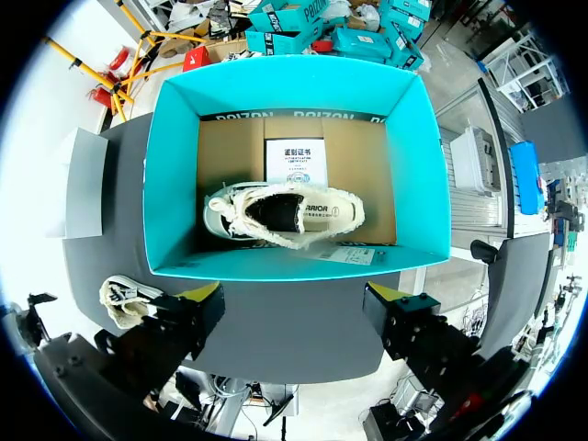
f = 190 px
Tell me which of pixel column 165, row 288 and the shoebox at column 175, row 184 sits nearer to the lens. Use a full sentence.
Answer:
Of pixel column 165, row 288 and the shoebox at column 175, row 184, the shallower in depth is the shoebox at column 175, row 184.
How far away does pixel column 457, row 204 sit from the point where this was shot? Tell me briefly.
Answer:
Pixel column 457, row 204 sits 104.8 centimeters from the camera.
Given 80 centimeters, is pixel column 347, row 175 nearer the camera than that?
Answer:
Yes.
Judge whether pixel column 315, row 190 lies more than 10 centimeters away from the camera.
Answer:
Yes.
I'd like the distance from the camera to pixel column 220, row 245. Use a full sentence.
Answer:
The range from the camera to pixel column 220, row 245 is 33.7 centimeters.
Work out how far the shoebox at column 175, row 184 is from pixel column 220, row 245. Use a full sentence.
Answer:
The distance separating the shoebox at column 175, row 184 and pixel column 220, row 245 is roughly 13.9 centimeters.
